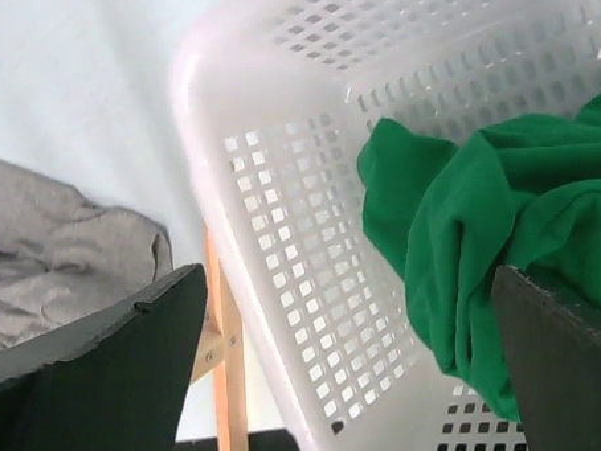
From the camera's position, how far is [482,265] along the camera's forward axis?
15.1 centimetres

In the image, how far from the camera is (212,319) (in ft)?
1.314

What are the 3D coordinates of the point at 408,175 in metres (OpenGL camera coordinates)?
(0.054, 0.025, -0.254)

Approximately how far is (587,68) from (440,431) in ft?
0.671

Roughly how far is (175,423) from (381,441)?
181mm

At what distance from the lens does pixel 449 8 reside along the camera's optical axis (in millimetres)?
238

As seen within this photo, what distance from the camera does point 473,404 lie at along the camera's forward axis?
289 millimetres

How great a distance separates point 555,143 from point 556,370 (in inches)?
4.06

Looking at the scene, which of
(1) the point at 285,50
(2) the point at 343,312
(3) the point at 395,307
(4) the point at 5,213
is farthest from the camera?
(4) the point at 5,213

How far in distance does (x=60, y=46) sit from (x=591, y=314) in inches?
18.34

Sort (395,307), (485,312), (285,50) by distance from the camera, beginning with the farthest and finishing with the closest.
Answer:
(395,307)
(285,50)
(485,312)

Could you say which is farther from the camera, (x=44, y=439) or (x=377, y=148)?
(x=377, y=148)

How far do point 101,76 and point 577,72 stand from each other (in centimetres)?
35.5

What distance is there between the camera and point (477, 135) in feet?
0.585

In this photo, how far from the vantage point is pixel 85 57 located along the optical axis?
435 millimetres

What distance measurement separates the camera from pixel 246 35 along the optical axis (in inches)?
8.96

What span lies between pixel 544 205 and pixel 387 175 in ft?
0.348

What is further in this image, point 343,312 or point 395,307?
point 395,307

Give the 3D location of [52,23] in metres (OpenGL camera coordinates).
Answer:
(-0.205, 0.169, -0.447)

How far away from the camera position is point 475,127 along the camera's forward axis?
269mm

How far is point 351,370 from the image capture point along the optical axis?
0.281 meters

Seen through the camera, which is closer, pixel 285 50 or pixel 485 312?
pixel 485 312

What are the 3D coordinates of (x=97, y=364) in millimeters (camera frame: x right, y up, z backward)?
(-34, -23, -91)
